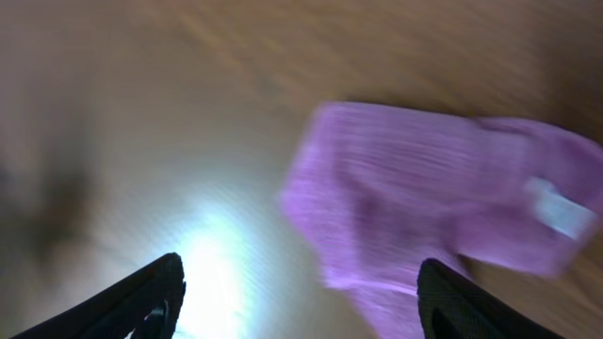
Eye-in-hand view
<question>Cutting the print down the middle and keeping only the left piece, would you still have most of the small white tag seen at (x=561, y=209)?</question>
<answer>No</answer>
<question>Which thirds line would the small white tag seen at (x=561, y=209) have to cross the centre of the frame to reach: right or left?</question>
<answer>Left</answer>
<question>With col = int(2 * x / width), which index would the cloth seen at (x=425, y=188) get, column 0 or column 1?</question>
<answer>Column 1</answer>
